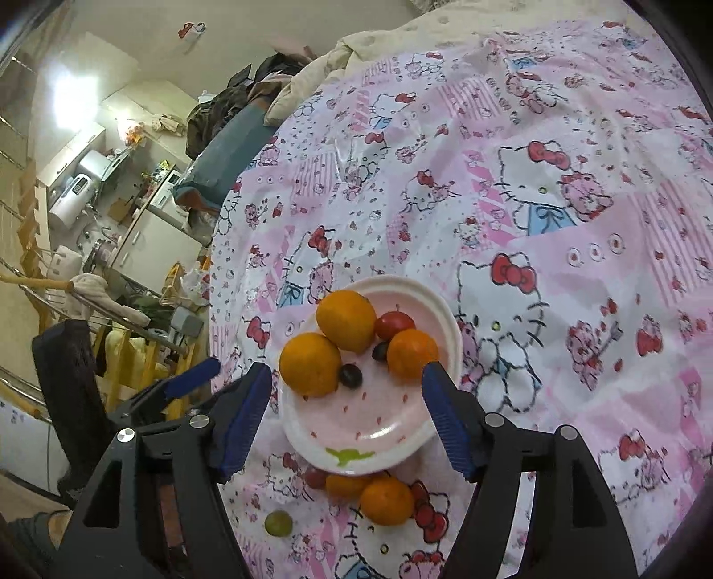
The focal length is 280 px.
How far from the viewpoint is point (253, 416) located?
90 millimetres

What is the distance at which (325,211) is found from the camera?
42.6 cm

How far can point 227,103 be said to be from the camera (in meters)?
0.681

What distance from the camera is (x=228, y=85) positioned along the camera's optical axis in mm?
873

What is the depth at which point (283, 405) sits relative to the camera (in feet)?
0.891

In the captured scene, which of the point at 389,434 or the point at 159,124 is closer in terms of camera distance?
the point at 389,434

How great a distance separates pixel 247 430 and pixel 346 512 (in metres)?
0.201

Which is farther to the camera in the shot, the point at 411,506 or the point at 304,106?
the point at 304,106

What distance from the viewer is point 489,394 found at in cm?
17.7

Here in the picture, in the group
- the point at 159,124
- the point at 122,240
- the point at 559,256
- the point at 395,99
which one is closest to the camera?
the point at 559,256

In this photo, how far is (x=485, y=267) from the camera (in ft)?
0.716

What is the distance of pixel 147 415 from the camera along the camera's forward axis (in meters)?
0.159

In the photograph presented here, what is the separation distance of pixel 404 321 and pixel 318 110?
1.918 feet

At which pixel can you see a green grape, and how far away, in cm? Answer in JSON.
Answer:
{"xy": [278, 523], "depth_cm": 20.9}

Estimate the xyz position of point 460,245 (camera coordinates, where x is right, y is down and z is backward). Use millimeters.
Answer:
(112, -50, -247)

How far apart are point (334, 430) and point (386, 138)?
1.372ft

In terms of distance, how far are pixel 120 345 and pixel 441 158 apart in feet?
6.457

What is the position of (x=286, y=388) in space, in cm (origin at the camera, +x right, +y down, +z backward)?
(-6.5, 10.1, -28.8)
